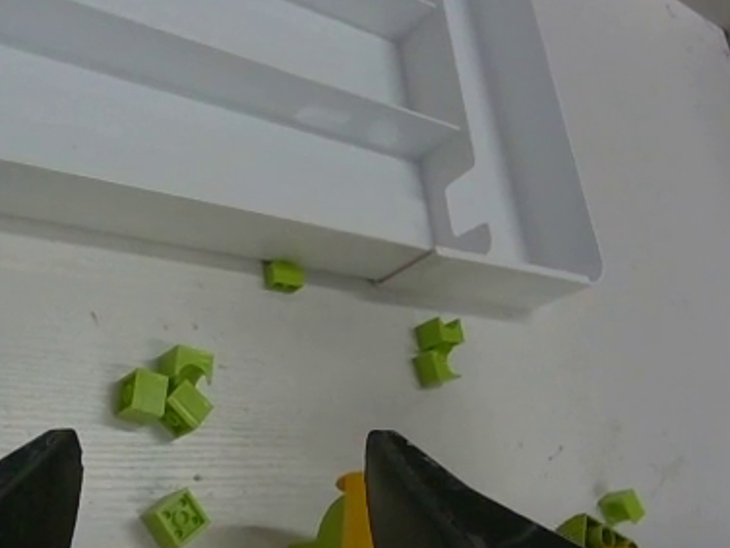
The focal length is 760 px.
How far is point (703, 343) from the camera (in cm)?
55.1
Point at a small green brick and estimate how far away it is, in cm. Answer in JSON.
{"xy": [177, 517], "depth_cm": 26.9}
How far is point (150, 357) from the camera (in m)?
0.30
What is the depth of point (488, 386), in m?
0.40
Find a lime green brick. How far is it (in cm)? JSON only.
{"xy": [285, 275], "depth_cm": 33.9}
